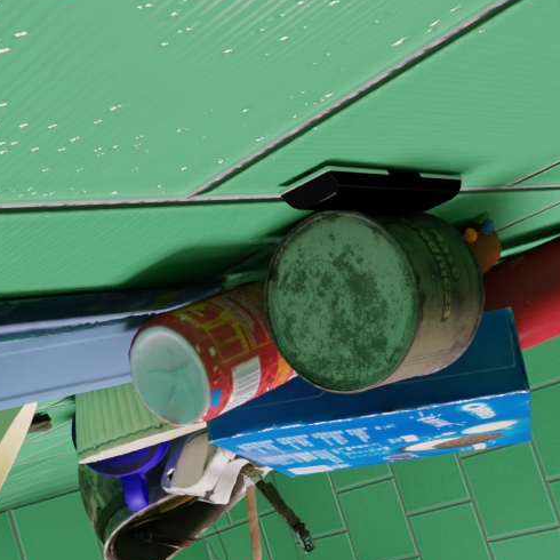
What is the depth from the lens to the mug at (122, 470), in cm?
94.4
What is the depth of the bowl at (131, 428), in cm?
84.8
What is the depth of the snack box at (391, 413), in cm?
72.6
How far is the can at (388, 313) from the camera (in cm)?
53.9
